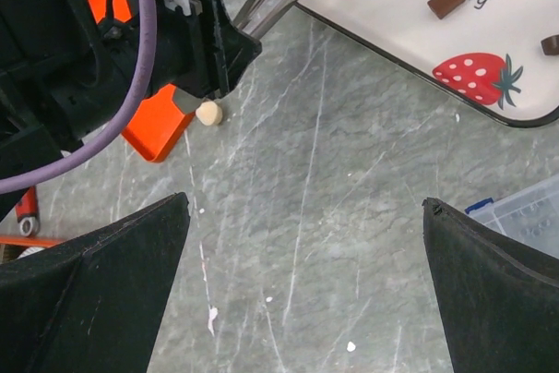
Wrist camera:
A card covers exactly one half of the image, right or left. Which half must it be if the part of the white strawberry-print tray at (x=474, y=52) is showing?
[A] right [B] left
B
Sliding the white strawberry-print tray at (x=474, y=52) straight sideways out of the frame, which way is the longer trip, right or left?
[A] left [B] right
A
